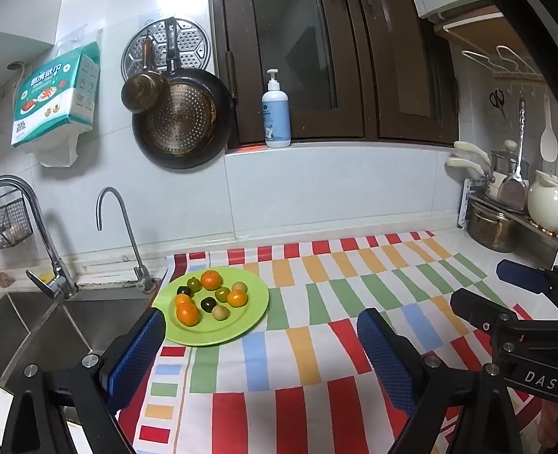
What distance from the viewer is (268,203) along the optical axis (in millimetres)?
578

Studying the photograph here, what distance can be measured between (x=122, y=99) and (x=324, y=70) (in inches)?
19.32

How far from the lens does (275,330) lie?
1.193 ft

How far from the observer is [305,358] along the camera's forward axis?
0.31m

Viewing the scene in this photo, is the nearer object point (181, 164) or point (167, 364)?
point (167, 364)

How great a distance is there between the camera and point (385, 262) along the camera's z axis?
1.721ft

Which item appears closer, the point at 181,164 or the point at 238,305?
the point at 238,305

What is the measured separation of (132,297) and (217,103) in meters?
0.47

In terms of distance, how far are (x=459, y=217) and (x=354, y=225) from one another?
40.5 centimetres

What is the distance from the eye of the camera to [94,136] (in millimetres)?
440

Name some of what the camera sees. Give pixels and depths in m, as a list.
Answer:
- green plate (252, 317): 0.372 m
- striped cloth (343, 329): 0.353 m
- thin tap (130, 233): 0.452 m
- sink (64, 329): 0.408 m

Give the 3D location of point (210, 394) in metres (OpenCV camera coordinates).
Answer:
(-0.085, 0.216, 0.253)

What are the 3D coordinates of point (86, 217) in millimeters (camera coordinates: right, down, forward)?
(-515, -36, 509)

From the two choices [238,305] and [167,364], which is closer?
[167,364]

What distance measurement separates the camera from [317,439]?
0.19 metres

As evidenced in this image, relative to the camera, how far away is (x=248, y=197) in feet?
1.85

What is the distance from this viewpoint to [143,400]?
230 mm

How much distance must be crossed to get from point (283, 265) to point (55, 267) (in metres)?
0.61
